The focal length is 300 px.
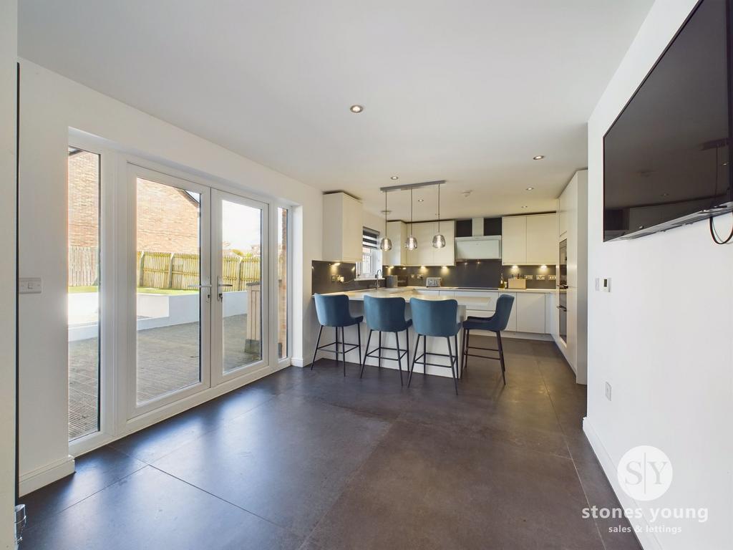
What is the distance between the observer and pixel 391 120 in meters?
2.40

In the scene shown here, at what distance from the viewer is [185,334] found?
2881 millimetres

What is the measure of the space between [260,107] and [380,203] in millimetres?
3192

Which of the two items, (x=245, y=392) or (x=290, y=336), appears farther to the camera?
(x=290, y=336)

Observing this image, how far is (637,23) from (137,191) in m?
3.33

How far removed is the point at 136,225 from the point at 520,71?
293 cm

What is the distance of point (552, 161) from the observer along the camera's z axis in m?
3.26

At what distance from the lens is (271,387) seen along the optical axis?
340cm

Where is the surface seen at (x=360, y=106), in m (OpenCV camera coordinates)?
(-0.04, -1.21, 2.19)

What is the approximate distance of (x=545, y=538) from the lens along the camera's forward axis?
1.44 meters

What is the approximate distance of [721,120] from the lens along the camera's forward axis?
0.84 metres

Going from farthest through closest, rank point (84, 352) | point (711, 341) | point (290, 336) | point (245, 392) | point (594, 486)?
point (290, 336)
point (245, 392)
point (84, 352)
point (594, 486)
point (711, 341)

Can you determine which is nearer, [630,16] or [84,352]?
[630,16]

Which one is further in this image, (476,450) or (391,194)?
(391,194)

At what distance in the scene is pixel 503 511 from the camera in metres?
1.61

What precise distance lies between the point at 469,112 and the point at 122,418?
3513 millimetres

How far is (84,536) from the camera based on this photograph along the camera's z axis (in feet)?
4.79

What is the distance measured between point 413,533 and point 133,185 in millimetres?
2993

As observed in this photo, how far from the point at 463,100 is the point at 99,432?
11.6ft

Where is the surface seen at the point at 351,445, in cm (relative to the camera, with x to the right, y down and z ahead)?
(-11, 125, 224)

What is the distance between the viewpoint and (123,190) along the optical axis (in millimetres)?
2320

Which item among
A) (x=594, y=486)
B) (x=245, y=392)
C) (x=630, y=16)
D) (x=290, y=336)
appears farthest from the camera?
(x=290, y=336)

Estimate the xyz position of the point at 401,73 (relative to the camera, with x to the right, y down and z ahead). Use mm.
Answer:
(213, -1209, 1822)
